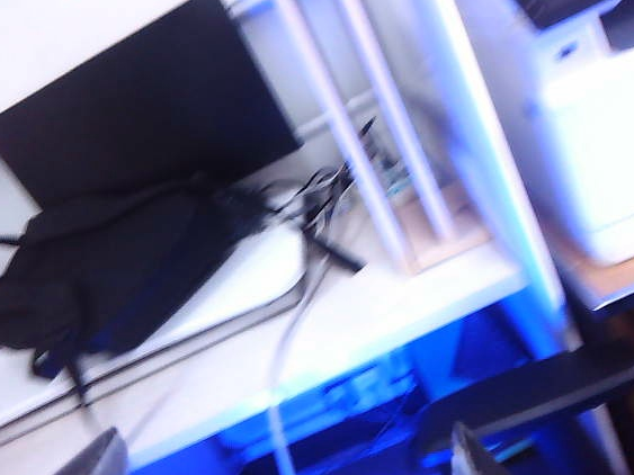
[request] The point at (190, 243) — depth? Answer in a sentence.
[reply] The depth is 84.4 centimeters.
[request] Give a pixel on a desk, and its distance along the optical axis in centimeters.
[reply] (423, 301), 63.2 centimeters
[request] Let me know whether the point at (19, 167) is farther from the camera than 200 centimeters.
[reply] Nope
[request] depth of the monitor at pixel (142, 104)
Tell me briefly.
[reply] About 98.8 centimeters from the camera.
